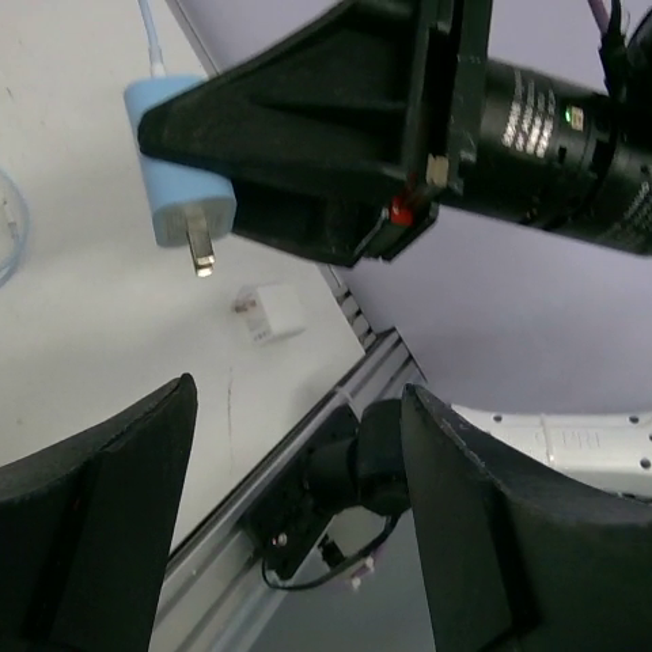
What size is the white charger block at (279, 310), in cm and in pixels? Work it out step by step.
Physical size: about 6.8 cm
Edge pixels: (242, 317), (304, 307)
Size in pixels = sqrt((304 - 242)^2 + (317 - 307)^2) = 63 px
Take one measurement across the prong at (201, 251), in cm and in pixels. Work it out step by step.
Physical size: about 2.3 cm
Edge pixels: (192, 208), (207, 276)
Size in pixels = sqrt((207 - 192)^2 + (276 - 208)^2) = 70 px
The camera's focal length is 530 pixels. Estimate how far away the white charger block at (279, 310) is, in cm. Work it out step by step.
Distance = focal length * physical size / size in pixels = 530 * 6.8 / 63 = 57.2 cm
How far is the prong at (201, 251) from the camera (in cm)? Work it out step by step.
Distance = focal length * physical size / size in pixels = 530 * 2.3 / 70 = 17.4 cm
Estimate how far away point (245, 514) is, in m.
0.45
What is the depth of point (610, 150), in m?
0.19
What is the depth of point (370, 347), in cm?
71.5
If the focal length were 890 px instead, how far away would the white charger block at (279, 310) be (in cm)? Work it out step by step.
Distance = focal length * physical size / size in pixels = 890 * 6.8 / 63 = 96.1 cm
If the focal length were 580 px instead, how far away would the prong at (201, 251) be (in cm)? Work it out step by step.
Distance = focal length * physical size / size in pixels = 580 * 2.3 / 70 = 19.1 cm
